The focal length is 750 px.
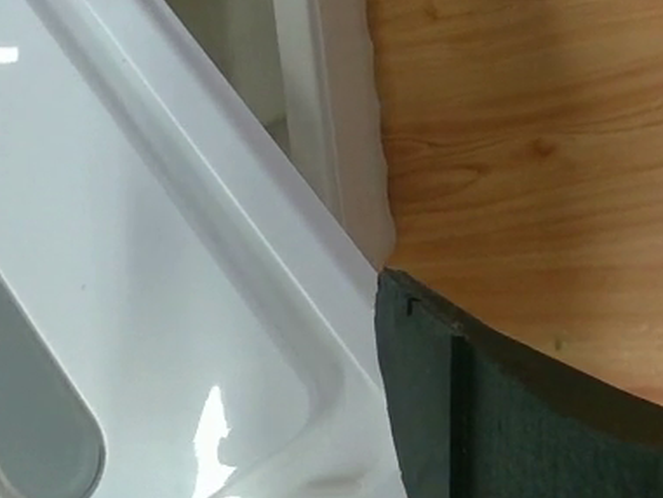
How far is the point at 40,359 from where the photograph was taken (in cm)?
21.5

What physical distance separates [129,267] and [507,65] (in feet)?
0.72

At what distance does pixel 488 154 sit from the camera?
14.35 inches

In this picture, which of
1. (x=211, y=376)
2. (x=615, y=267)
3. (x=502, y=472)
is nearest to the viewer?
(x=502, y=472)

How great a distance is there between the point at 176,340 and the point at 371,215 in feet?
0.46

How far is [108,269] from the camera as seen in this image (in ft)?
0.70

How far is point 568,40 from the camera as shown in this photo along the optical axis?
0.35 m

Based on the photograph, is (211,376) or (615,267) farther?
(615,267)

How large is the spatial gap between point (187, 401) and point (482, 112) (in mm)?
216

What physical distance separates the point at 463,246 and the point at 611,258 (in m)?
0.06

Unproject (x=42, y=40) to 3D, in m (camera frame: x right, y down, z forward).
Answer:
(-0.088, -0.064, 0.215)

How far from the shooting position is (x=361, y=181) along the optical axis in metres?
0.32

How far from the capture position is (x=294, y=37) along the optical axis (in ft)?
0.78

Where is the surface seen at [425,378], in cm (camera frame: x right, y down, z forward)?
(1.3, 1.9, 11.8)

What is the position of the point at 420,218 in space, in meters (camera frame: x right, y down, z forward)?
(0.042, -0.016, 0.379)

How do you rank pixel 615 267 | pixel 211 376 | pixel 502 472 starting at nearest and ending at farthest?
pixel 502 472, pixel 211 376, pixel 615 267

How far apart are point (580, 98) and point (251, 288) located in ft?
0.67

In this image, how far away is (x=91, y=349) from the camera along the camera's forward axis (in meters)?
0.21

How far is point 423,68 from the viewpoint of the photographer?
0.37 meters

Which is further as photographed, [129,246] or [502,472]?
[129,246]

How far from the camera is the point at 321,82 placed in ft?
0.79

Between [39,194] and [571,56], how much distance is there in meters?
0.24
